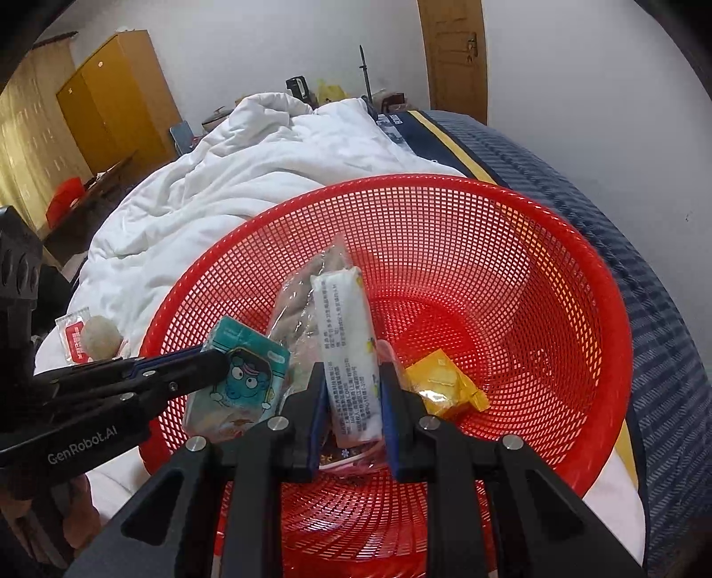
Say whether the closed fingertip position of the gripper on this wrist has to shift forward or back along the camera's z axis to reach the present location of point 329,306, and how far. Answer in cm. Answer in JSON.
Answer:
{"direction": "back", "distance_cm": 2.2}

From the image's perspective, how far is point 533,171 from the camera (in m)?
0.625

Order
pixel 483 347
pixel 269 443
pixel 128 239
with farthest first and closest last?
pixel 128 239, pixel 483 347, pixel 269 443

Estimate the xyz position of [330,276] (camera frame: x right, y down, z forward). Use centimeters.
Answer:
(-0.9, -0.9, 11.0)

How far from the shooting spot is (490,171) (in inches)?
24.96

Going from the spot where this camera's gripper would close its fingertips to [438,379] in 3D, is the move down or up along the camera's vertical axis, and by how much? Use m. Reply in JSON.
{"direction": "down", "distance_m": 0.022}

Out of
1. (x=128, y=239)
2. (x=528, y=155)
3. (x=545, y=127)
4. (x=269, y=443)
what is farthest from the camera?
(x=545, y=127)

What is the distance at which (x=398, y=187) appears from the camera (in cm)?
26.8

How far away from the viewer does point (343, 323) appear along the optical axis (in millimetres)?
106

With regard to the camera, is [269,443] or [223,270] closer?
[269,443]

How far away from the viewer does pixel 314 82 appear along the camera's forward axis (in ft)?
5.165

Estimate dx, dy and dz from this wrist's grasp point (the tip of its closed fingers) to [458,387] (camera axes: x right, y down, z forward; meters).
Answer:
(0.073, 0.027, 0.048)

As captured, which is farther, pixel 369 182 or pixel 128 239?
pixel 128 239

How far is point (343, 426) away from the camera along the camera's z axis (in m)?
0.100

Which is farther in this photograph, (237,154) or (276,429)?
(237,154)

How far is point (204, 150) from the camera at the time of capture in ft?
2.119

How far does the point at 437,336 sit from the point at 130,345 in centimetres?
36.1

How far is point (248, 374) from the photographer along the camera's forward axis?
14.8cm

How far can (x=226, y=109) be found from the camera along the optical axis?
163.6cm

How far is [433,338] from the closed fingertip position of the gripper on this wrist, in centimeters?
13.5

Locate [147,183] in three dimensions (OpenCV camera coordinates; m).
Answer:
(-0.707, -0.395, 0.676)

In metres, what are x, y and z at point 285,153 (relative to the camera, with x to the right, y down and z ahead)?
(-0.141, -0.303, 0.500)

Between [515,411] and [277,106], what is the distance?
89.4 cm

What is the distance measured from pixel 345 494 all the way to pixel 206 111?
2.797 m

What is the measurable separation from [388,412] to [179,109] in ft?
9.523

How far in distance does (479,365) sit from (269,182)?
0.413m

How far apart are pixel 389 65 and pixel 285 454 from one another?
8.836 ft
